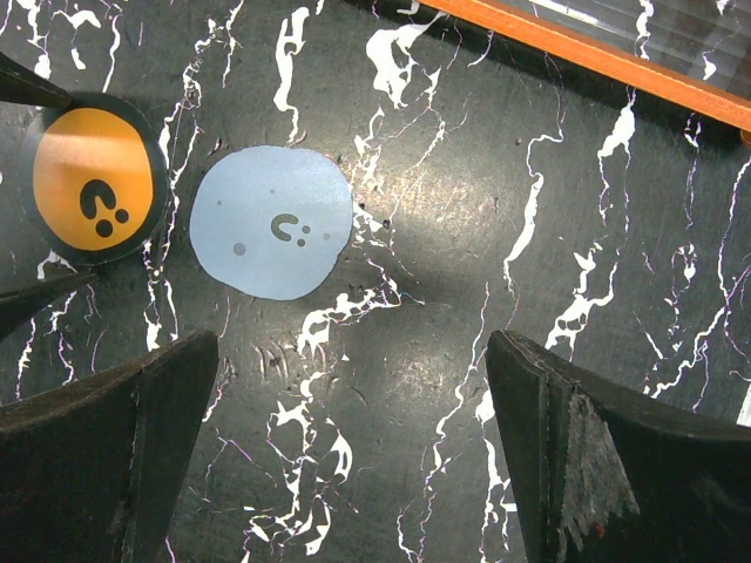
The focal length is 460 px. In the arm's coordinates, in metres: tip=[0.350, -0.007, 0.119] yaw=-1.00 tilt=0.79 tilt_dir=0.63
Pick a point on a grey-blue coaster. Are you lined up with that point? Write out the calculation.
Grey-blue coaster: pixel (272, 208)
Where the gripper would land if lowered vertically: (365, 299)
Error right in the picture: about -0.050 m
Error up in the picture: about 0.049 m
Picture right, in the arm's axes = (cos(yaw), sin(yaw)) = (cos(-1.00), sin(-1.00)) = (0.540, -0.841)
Picture up, in the arm's axes = (-sin(yaw), cos(yaw)) = (0.841, 0.540)
Move = error right * picture right + error up * picture up = -0.050 * (0.540, -0.841) + 0.049 * (0.841, 0.540) = (0.014, 0.069) m
Target = tip + move = (0.350, -0.007) + (0.014, 0.069) = (0.364, 0.062) m
Distance to move = sqrt(0.014^2 + 0.069^2) = 0.070 m
Lined up (within 0.02 m)? 0.070 >= 0.02, so no
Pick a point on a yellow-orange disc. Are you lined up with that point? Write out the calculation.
Yellow-orange disc: pixel (92, 149)
Where the gripper would land if lowered vertically: (365, 299)
Error right in the picture: about -0.146 m
Error up in the picture: about 0.080 m
Picture right, in the arm's axes = (cos(yaw), sin(yaw)) = (cos(-1.00), sin(-1.00)) = (0.540, -0.841)
Picture up, in the arm's axes = (-sin(yaw), cos(yaw)) = (0.841, 0.540)
Move = error right * picture right + error up * picture up = -0.146 * (0.540, -0.841) + 0.080 * (0.841, 0.540) = (-0.012, 0.166) m
Target = tip + move = (0.350, -0.007) + (-0.012, 0.166) = (0.338, 0.159) m
Distance to move = sqrt((-0.012)^2 + 0.166^2) = 0.166 m
Lined up (within 0.02 m)? 0.166 >= 0.02, so no
